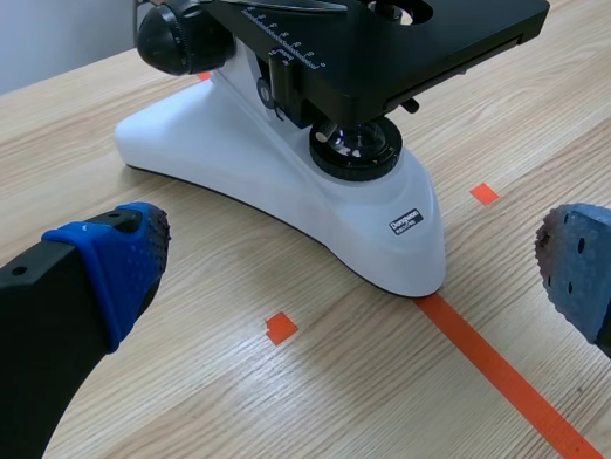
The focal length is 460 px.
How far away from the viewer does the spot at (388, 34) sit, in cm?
21.5
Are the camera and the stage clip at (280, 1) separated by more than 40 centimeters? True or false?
False
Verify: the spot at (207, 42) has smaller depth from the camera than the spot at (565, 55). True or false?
True
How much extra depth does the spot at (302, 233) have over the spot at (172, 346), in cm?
5.8
